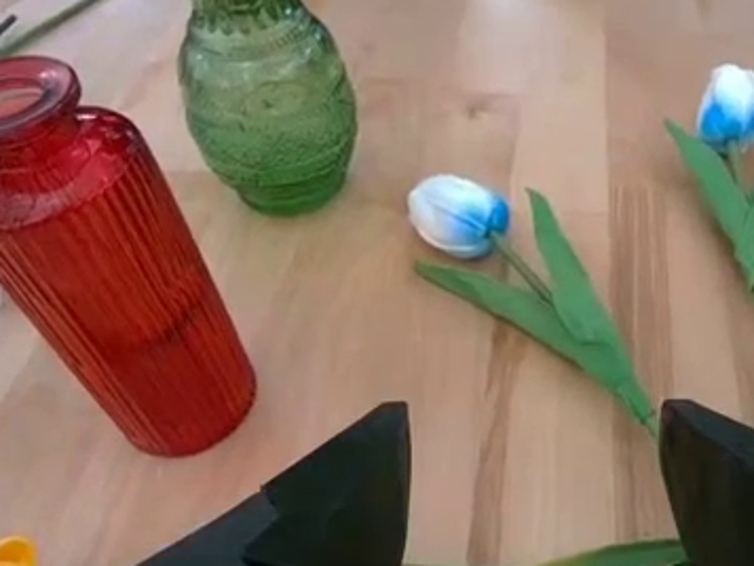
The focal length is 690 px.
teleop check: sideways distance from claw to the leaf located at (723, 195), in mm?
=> 104 to the right
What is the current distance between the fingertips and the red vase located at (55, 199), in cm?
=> 14
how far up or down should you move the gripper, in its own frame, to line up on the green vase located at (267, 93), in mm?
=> 48 up
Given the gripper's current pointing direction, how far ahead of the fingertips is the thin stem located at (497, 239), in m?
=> 0.20
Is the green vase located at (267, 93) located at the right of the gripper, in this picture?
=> nope
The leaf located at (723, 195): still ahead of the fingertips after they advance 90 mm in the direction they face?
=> yep
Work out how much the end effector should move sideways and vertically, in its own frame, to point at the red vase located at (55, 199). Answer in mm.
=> 112 to the left; 26 up
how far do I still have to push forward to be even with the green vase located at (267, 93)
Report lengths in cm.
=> 20
